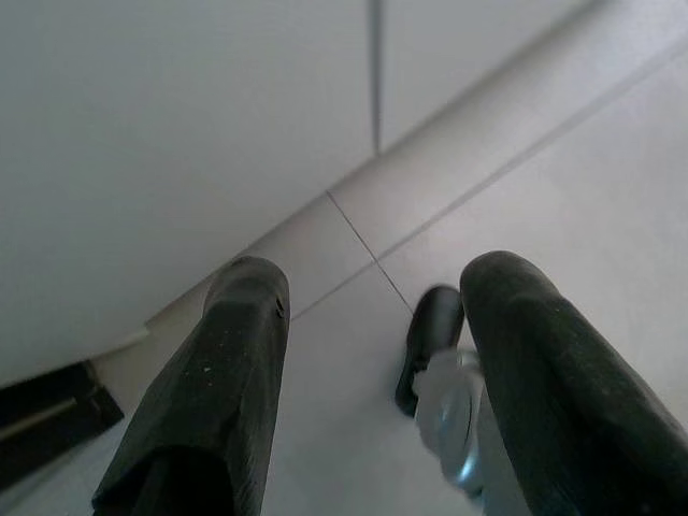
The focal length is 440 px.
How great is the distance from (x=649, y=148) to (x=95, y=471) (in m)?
0.928

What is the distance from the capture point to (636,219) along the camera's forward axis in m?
0.599

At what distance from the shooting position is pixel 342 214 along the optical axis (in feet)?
2.046

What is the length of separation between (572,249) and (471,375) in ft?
1.124

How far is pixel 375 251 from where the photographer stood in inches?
24.36

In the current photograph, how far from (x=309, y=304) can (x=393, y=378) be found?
6.27 inches

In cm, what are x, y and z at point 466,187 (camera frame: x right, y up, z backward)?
(16.5, 9.6, -61.2)

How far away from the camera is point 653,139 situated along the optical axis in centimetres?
60.0

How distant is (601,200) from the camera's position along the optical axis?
602 millimetres

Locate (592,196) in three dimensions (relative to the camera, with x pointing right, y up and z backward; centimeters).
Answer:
(33.9, 8.4, -60.3)

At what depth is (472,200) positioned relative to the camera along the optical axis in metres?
0.611

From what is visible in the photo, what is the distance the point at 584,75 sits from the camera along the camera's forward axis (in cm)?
60.6

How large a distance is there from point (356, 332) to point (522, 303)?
1.818 ft

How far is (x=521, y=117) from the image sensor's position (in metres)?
0.609

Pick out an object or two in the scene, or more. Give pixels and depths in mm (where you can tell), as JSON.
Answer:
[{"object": "grey tiled floor", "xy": [560, 204], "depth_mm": 605}, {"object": "white cabinet", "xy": [161, 130]}]
